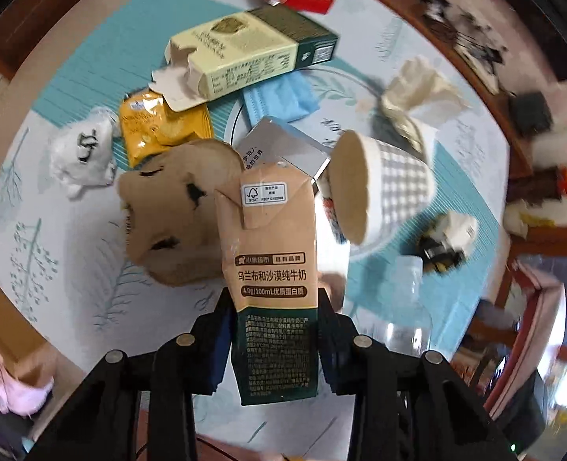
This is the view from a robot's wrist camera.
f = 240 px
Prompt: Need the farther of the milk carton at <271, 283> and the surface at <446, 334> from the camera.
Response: The surface at <446, 334>.

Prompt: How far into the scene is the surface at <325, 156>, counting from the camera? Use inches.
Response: Approximately 5.9 inches.

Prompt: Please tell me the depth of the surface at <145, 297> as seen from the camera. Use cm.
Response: Approximately 16.2 centimetres.

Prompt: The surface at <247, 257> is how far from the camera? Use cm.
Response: Approximately 9.1 centimetres.

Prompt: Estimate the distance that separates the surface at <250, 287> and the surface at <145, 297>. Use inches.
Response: Approximately 4.8 inches.

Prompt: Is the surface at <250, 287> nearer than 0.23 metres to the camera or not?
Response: Yep.

